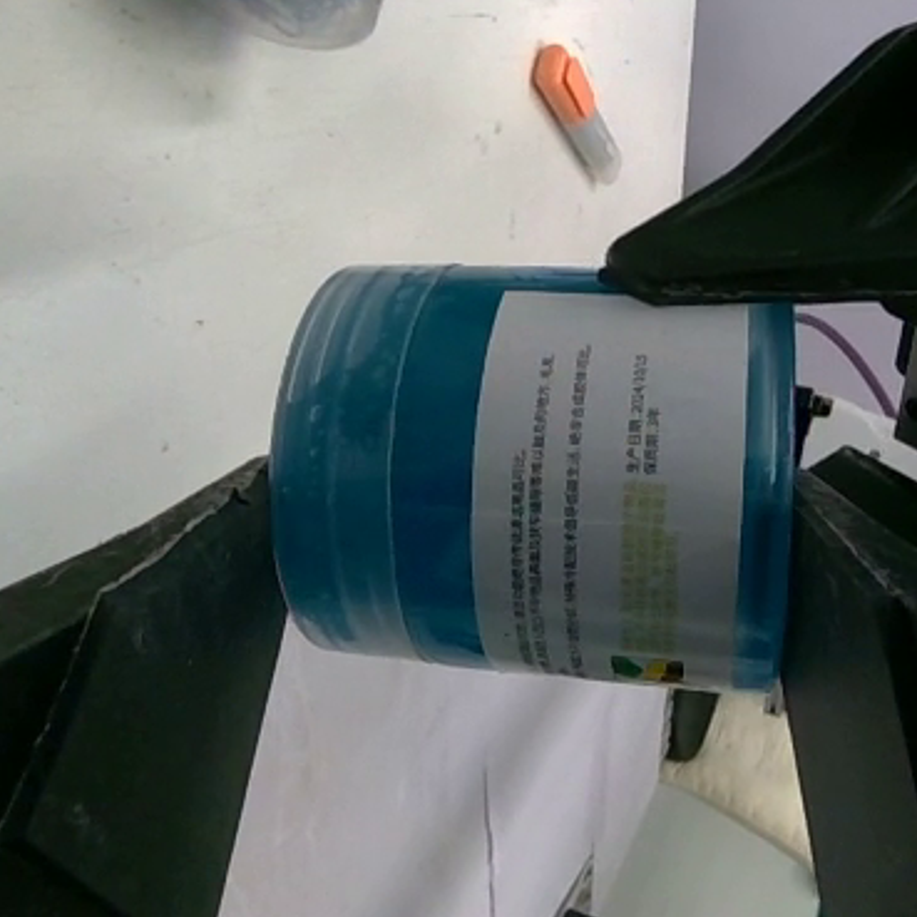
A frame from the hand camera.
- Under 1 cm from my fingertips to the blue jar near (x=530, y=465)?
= No
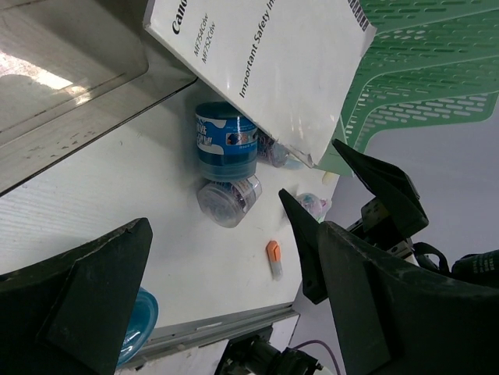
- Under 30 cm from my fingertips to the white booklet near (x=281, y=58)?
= Yes
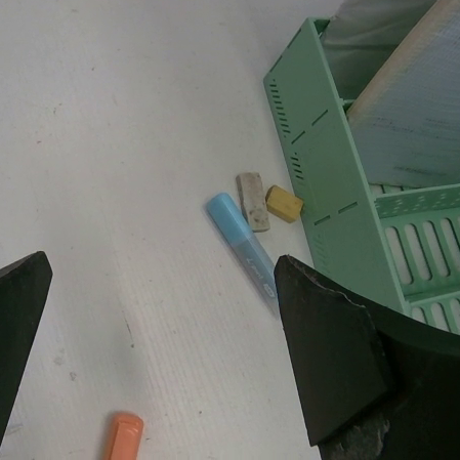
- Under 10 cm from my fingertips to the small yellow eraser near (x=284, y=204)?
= No
